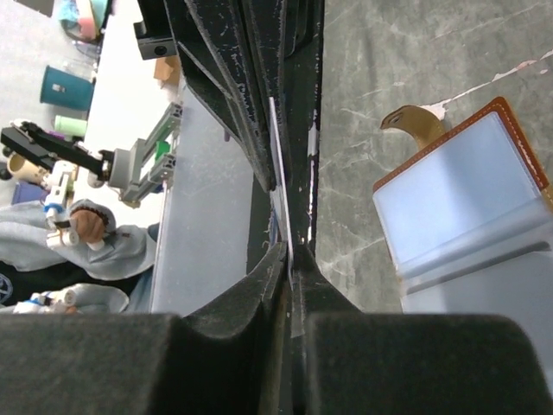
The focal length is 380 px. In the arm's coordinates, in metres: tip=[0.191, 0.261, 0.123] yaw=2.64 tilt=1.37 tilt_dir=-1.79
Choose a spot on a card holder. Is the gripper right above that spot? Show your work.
Card holder: at (489, 257)
Going straight down, the gripper lands at: (450, 277)
Offset right in the picture ≈ 0.023 m
Offset up in the picture ≈ 0.007 m
Picture right, in the arm's axes = (cos(yaw), sin(yaw)) = (cos(2.64), sin(2.64)) = (-0.877, 0.481)
Picture up, in the arm's axes = (-sin(yaw), cos(yaw)) = (-0.481, -0.877)
Move = offset right · picture right + offset up · picture up = 0.023 · (-0.877, 0.481) + 0.007 · (-0.481, -0.877) = (-0.024, 0.005) m
Target = tip + move = (0.191, 0.261) + (-0.024, 0.005) = (0.167, 0.266) m
Length of the move = √((-0.024)² + 0.005²) = 0.025 m
Lined up (within 0.02 m)? 0.025 ≥ 0.02, so no
